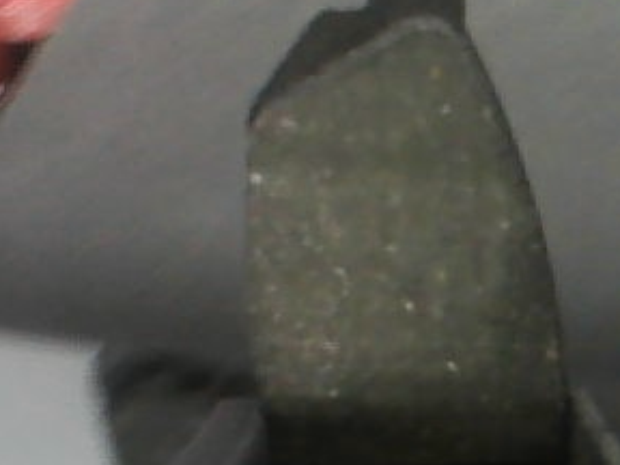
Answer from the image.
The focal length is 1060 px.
how far pixel x=425, y=317 from pixel x=244, y=463
Give it in meters. Approximately 0.026 metres
What's the distance from my viewpoint to pixel x=556, y=326? Give it in meters. Approximately 0.119 metres
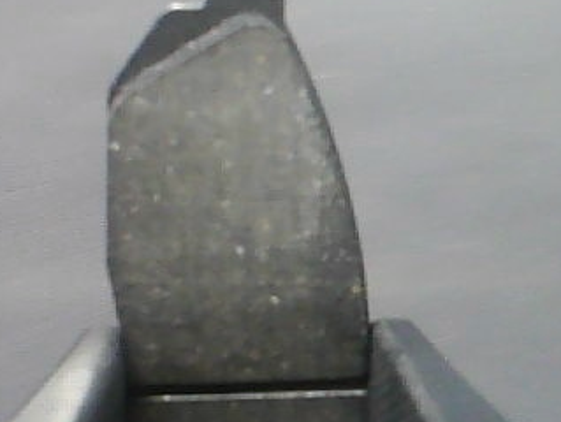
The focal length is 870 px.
how far pixel x=284, y=227 from pixel x=233, y=217
Give it in meters. Approximately 0.007 metres
What's the distance from my viewpoint to pixel x=29, y=250? Give it in meters. Approximately 0.447 metres
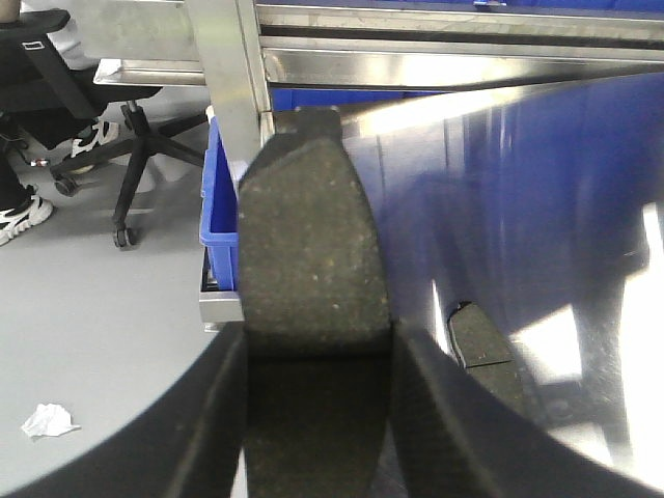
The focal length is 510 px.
how far pixel x=333, y=241 from pixel x=76, y=168
Give it in meters. Approximately 1.728 metres
What's the distance from my viewpoint to pixel x=524, y=23? Give it in meters. Approximately 0.583 metres
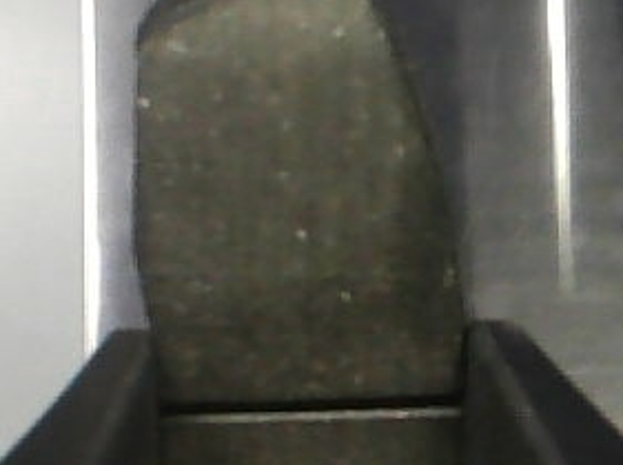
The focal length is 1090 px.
how far pixel x=391, y=412 from pixel x=437, y=151
Give it in meters. Approximately 0.143 metres
What's the distance from my viewpoint to pixel x=488, y=284? Give it in meters. Approximately 0.249 metres
